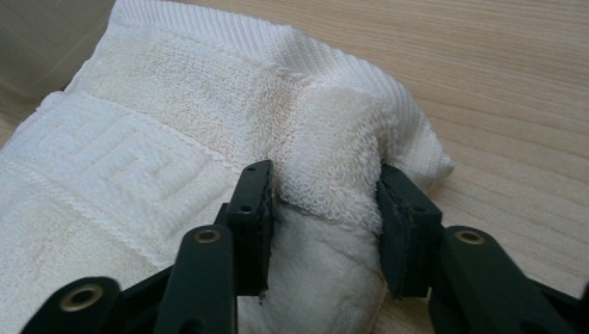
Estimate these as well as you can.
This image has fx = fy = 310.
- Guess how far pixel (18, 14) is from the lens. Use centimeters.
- About 17.8 centimeters.
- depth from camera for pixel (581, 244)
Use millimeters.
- About 91 millimeters.
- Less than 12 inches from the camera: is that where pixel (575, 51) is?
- Yes.
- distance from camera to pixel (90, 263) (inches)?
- About 3.2 inches.
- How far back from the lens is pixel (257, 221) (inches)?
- About 2.8 inches.
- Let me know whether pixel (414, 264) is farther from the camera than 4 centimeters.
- Yes.
